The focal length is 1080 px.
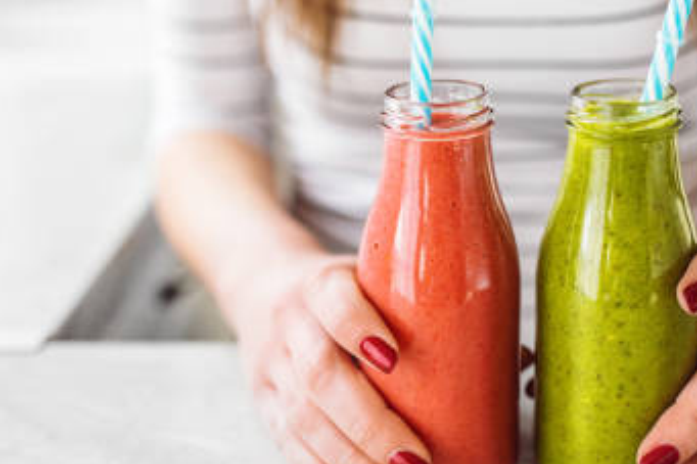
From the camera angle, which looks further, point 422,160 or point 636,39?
point 636,39

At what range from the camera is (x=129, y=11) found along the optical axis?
1.72 metres

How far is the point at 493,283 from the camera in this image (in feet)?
1.64

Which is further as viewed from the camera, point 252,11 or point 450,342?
point 252,11

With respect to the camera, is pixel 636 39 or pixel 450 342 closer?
pixel 450 342

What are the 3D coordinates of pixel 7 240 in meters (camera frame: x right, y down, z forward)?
(-0.29, 0.01, 0.94)

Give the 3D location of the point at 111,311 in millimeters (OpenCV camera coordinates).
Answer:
(-200, 67, 932)

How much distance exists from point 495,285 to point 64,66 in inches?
41.7

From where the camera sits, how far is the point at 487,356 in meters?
0.51

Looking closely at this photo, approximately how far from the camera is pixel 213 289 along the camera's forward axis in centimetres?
75

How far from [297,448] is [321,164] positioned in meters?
0.38

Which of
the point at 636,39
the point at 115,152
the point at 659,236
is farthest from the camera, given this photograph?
the point at 115,152

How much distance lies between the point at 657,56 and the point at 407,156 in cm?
12

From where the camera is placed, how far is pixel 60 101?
1335mm

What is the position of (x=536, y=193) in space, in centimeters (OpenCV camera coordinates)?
(15, -3, 86)

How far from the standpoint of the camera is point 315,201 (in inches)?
36.5

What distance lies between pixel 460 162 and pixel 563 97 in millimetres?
361

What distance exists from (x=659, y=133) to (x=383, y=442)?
0.19 metres

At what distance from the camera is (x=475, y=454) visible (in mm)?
528

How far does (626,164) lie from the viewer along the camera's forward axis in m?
0.47

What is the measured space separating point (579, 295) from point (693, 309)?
51mm

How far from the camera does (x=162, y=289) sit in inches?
43.8

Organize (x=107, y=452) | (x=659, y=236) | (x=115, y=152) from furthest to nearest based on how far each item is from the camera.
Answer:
(x=115, y=152) > (x=107, y=452) > (x=659, y=236)
